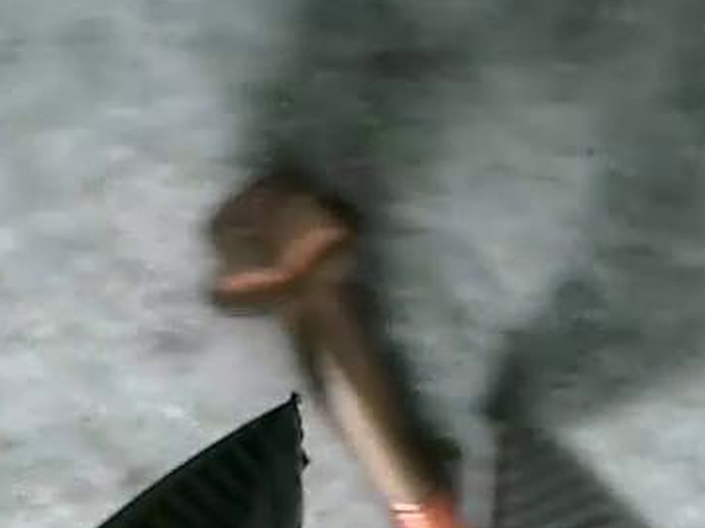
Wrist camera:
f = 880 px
Input: Is the point at (495, 309) less than 5 cm from the camera? Format: JSON
Output: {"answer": false}
Input: the camera and the point at (209, 242) less than 5.3 cm apart? Format: JSON
Output: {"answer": false}
Input: Say the depth of the point at (122, 128). Report lengths in centimetres. No need to be exact. Format: JSON
Output: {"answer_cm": 10}
Input: Camera distance of the point at (169, 511)? Report lengths in centimetres. No need to be exact. Format: JSON
Output: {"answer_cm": 11}
Input: What is the distance between the camera and the point at (670, 158)? Report lengths in centimetres. No need to be exact. Format: JSON
Output: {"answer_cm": 9}
Input: Say the depth of the point at (527, 18). Report lengths in centimetres. No need to be exact. Format: JSON
Output: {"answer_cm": 8}
Input: Need depth of the point at (242, 46) from the camera. Report lengths in centimetres. No need to be exact. Format: JSON
Output: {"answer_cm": 10}
